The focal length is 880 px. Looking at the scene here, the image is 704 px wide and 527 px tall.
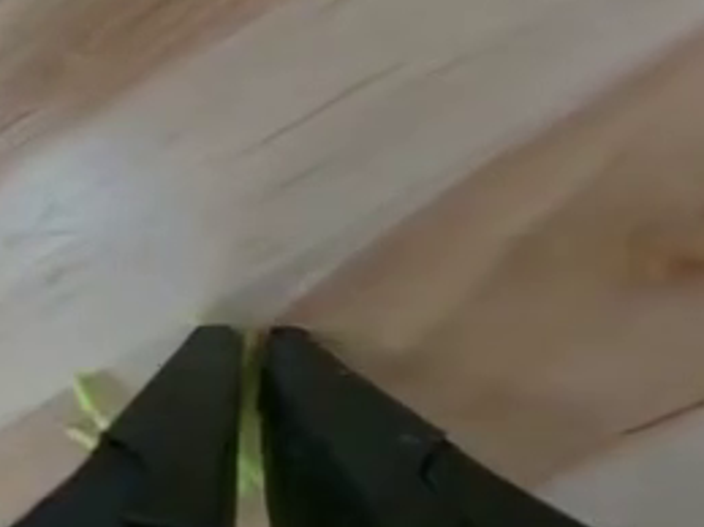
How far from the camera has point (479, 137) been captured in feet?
0.308

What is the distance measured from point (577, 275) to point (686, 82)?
0.023m

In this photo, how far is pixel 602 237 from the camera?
0.099 metres

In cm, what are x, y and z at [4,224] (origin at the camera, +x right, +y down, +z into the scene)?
(-4.2, -0.5, 10.1)

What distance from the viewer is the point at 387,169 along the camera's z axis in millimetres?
96

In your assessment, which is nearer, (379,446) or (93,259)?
(379,446)

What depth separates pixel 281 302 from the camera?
10.5 centimetres

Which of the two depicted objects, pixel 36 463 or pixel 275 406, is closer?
pixel 275 406

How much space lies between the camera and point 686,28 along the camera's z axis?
3.46 inches

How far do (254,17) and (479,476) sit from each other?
48 millimetres

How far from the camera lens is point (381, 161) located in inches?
3.76

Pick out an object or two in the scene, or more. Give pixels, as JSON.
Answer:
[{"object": "lime green plastic spider", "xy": [93, 414]}]

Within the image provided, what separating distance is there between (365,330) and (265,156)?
0.025m

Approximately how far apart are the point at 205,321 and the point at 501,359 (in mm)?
35

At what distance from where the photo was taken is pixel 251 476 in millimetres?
97

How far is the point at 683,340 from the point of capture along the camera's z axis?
0.344 ft

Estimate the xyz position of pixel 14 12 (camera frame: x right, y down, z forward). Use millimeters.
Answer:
(-36, -27, 88)
